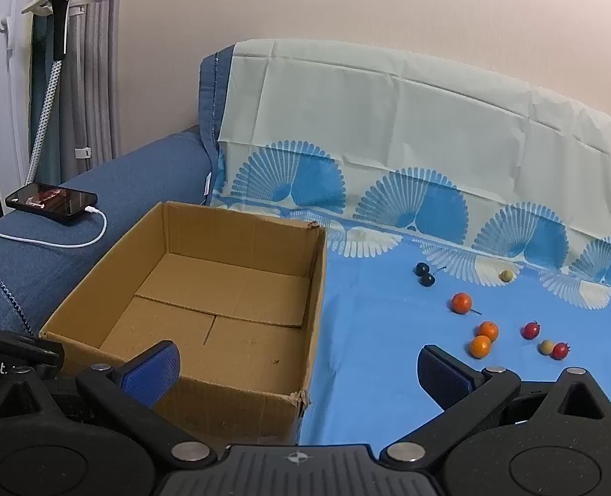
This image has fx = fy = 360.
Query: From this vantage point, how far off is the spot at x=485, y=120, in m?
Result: Approx. 0.737 meters.
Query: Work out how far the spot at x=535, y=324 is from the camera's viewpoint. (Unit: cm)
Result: Approx. 57.3 centimeters.
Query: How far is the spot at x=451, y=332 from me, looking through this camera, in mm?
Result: Approx. 580 millimeters.
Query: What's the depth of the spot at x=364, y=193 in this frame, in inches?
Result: Approx. 32.7 inches.
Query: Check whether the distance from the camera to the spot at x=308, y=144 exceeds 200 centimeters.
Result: Nope.
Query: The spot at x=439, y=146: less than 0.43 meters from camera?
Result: Nope.
